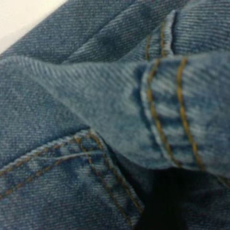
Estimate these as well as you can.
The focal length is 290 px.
how far away is the pants seen at [73, 119] from the camera in this shot
A rough figure will do.

roughly 10cm

How far off is the surface at [37, 191] from the pants seen at [73, 119]? A rough figure will do.

roughly 3cm

How distant is the surface at [37, 153] from the surface at [96, 149]? A rough figure will do.

roughly 2cm

Tell me the distance from the viewpoint to the surface at [5, 134]. A rough figure will do.

roughly 11cm

Estimate how far from the lens the surface at [14, 160] is. A rough figure will do.

roughly 10cm

Depth to the surface at [59, 181], please. A rough figure will do.

roughly 10cm

What's the as-the-crow-flies distance from the surface at [5, 134] to the surface at [121, 26]? A rough figure will do.

roughly 6cm

